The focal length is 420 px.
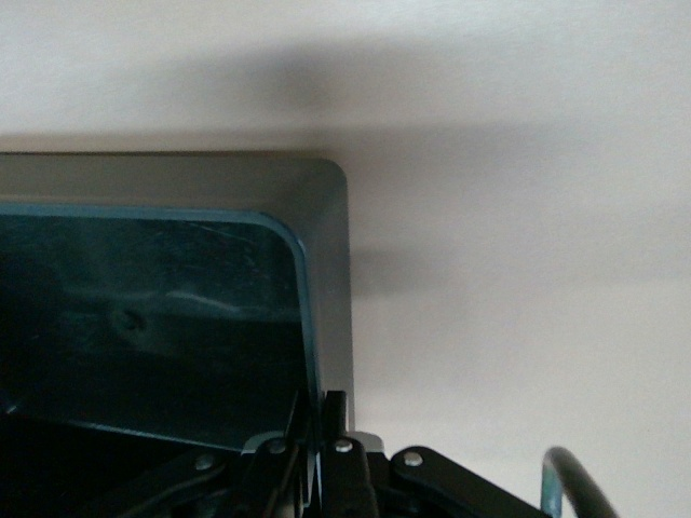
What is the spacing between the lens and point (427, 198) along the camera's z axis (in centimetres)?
23.2

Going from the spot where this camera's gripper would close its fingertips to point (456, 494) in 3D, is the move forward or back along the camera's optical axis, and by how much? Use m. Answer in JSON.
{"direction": "back", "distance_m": 0.070}

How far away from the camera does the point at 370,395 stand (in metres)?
0.303

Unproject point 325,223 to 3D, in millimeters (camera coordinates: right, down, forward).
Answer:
(-8, -13, 153)

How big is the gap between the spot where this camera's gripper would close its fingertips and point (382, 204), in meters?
0.121

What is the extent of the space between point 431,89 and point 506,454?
269mm

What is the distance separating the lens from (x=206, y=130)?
229 millimetres

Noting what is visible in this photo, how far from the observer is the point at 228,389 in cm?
30.8

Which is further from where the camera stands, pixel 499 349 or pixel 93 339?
pixel 93 339

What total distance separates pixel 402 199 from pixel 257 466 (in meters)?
0.163

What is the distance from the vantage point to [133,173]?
0.188 metres

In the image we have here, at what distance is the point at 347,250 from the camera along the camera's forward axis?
0.219m

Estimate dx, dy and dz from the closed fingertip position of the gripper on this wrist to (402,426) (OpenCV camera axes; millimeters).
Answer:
(51, 65, 150)

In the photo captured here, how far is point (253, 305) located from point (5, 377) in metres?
0.231

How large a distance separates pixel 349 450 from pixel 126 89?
21.6 centimetres

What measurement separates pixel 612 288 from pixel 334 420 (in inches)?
7.75

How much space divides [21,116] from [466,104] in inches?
9.75

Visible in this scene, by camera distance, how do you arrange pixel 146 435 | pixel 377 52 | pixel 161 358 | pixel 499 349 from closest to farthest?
pixel 377 52 < pixel 499 349 < pixel 161 358 < pixel 146 435

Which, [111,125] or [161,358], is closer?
[111,125]

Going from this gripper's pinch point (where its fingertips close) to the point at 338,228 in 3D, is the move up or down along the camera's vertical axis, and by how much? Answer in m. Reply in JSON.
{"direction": "up", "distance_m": 0.074}

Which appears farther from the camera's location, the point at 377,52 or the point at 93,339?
the point at 93,339

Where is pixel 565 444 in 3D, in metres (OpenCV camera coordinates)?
(0.159, 0.135, 0.304)

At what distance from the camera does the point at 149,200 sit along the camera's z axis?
14.0 centimetres

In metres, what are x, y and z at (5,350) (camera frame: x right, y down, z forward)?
(-0.270, 0.071, 0.326)

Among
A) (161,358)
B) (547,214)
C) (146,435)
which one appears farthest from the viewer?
(146,435)

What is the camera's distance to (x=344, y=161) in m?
0.228

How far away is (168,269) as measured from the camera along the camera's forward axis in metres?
0.274
